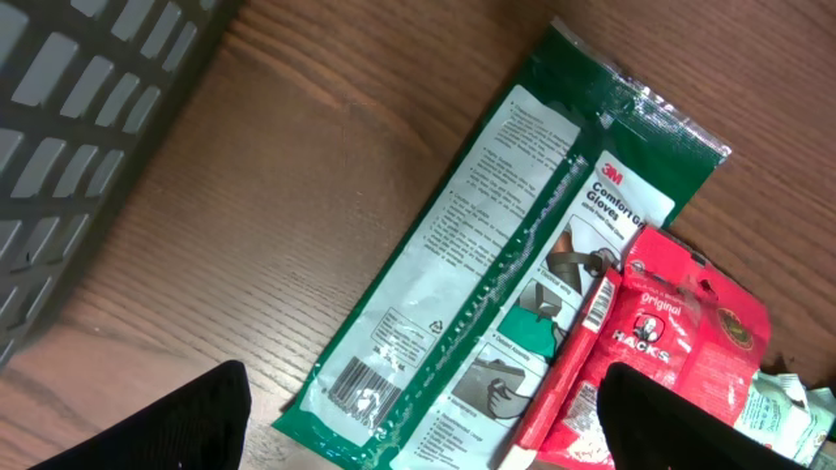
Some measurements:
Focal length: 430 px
If this photo were mirrored horizontally, which would appear on the left, the white barcode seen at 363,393 or the red snack packet seen at 686,328?
Answer: The red snack packet
Is there more horizontal room between the red snack packet seen at 686,328 and the left edge of the photo than between it and the right edge?
Answer: Yes
